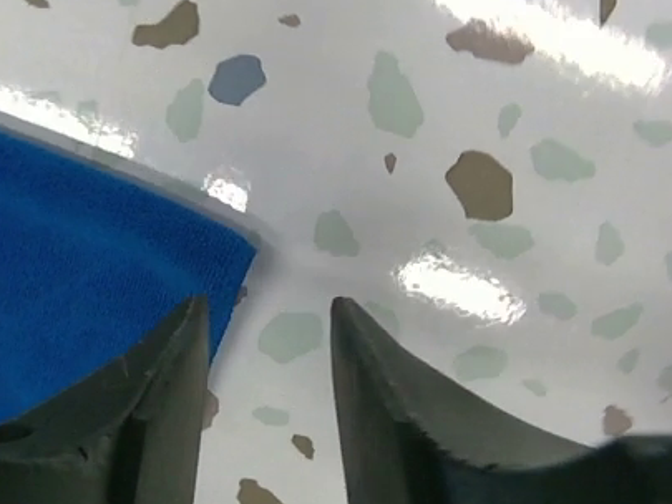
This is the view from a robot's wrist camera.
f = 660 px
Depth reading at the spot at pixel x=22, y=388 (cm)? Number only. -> 20
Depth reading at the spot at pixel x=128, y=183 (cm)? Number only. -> 18
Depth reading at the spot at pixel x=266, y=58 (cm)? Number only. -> 17
